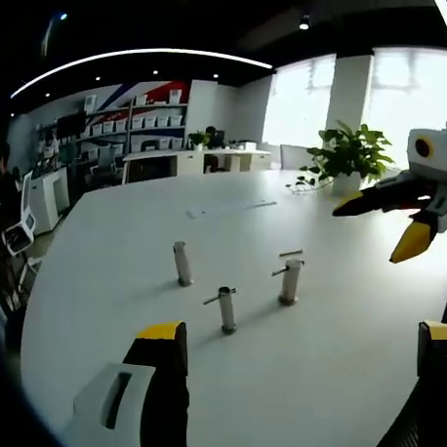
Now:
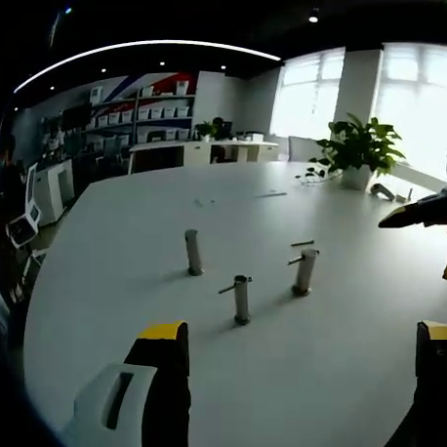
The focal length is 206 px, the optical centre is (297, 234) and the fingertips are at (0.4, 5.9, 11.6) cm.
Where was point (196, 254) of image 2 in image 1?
[185, 265]
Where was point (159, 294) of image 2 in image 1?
[149, 304]
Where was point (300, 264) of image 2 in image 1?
[284, 275]
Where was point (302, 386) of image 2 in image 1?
[288, 394]
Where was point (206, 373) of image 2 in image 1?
[195, 380]
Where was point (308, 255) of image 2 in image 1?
[293, 265]
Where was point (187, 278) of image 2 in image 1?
[177, 289]
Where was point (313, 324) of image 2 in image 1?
[301, 333]
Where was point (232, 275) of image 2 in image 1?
[217, 287]
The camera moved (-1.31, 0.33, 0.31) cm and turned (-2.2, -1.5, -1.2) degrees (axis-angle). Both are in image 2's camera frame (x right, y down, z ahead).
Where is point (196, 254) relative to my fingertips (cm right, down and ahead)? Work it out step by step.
Match in image 1: (185, 265)
Lens distortion: too large to triangulate
Depth by eye ~ 26.1 cm
Right of the camera ~ -14.1 cm
Down from the camera ~ 2.8 cm
Offset = (right, down, depth) - fingertips = (-14.1, 2.8, 26.1) - (0.4, 5.9, 11.6) = (-14.5, -3.1, 14.5) cm
If I closed now, would that point be between the fingertips? no
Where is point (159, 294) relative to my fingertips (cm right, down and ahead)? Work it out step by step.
Match in image 1: (149, 304)
Lens distortion: too large to triangulate
Depth by eye ~ 22.1 cm
Right of the camera ~ -18.5 cm
Down from the camera ~ 8.0 cm
Offset = (right, down, depth) - fingertips = (-18.5, 8.0, 22.1) - (0.4, 5.9, 11.6) = (-18.9, 2.1, 10.5) cm
If I closed now, would that point be between the fingertips? no
